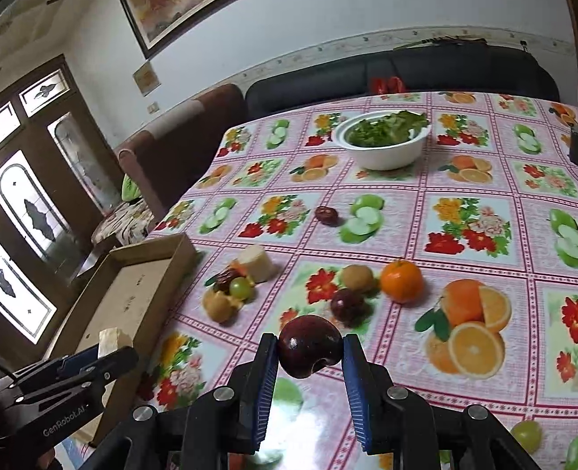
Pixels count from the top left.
Measured point to point, the dark purple fruit at (348, 304) and the tan round fruit at (218, 306) are 131mm apart.
The camera is separated from the dark purple fruit at (348, 304) by 209mm.
The direct distance between the tablecloth at (500, 241) and the dark red apple at (309, 346) works out to 235mm.
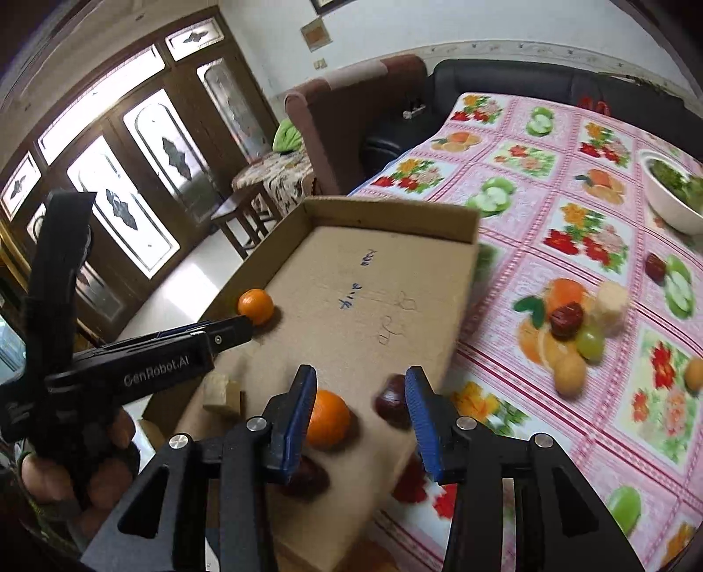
Measured point to point, the shallow cardboard box at (466, 220) and the blurred date at (392, 401) are 166mm apart.
The camera is separated from the shallow cardboard box at (466, 220) by 220mm.
The direct distance between point (538, 192) and the yellow fruit at (569, 376) works out to 233mm.
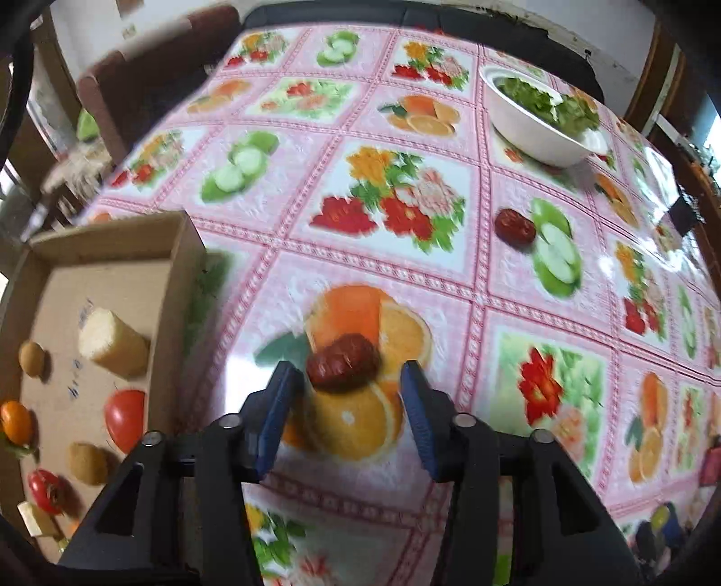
Measured point to point, the tomato at (125, 418) and the cardboard tray at (178, 280) are 72mm apart.
The camera is separated from the tomato at (125, 418) by 83mm.
The direct distance between the dark red jujube at (344, 366) and point (305, 287) works out to 53mm.
